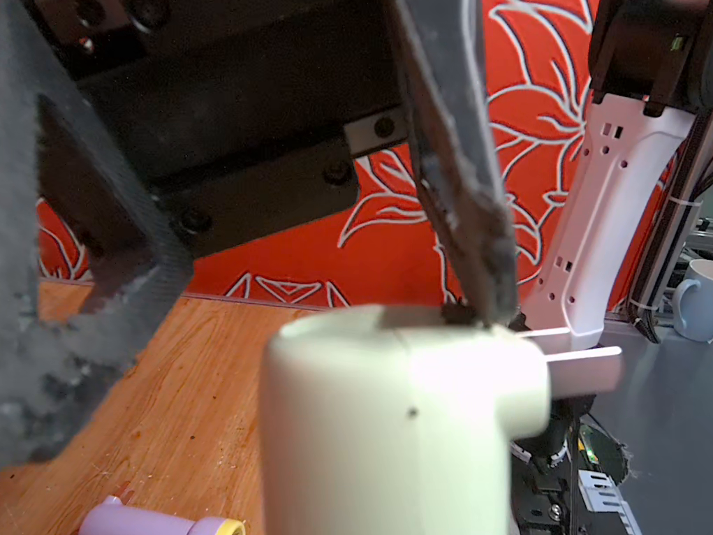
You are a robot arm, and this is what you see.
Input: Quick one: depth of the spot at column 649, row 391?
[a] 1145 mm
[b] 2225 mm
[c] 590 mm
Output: [c] 590 mm
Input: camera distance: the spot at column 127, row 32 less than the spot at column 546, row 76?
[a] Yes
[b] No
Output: [a] Yes
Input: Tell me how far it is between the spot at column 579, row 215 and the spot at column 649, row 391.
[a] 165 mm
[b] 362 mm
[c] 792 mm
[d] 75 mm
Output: [b] 362 mm
